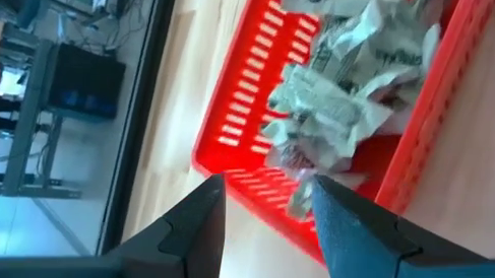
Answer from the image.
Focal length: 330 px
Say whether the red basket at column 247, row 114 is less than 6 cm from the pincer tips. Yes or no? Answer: no
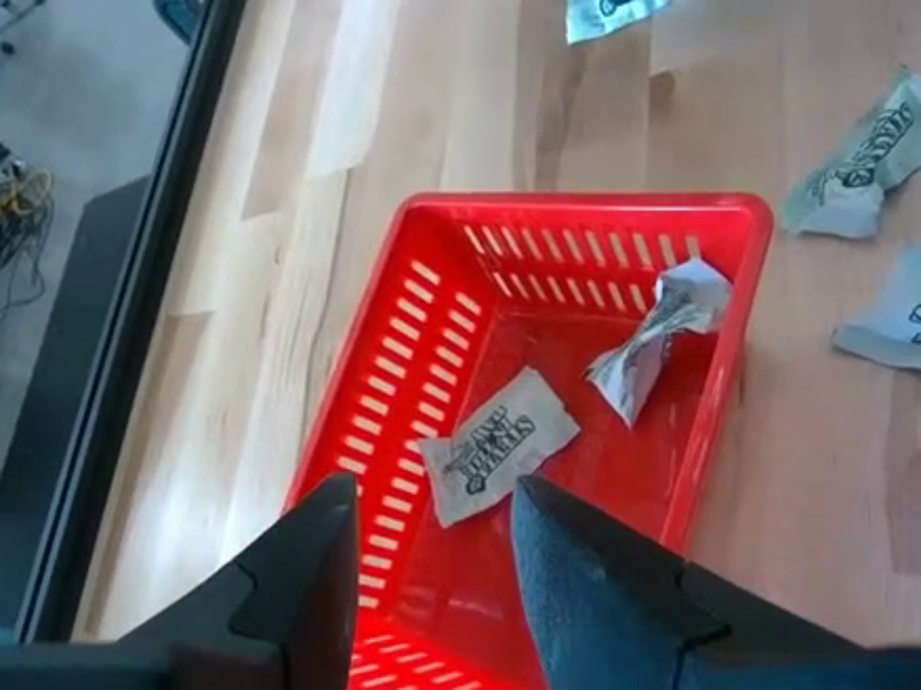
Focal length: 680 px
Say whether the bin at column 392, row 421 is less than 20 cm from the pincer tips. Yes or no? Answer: yes
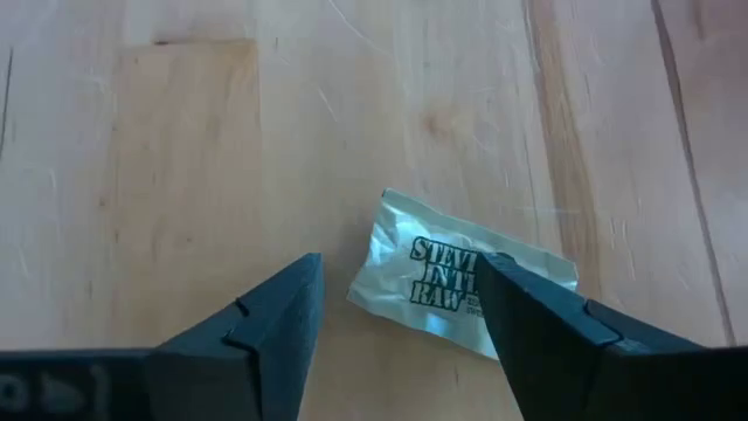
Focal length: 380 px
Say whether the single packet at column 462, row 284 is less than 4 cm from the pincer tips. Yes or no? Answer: yes
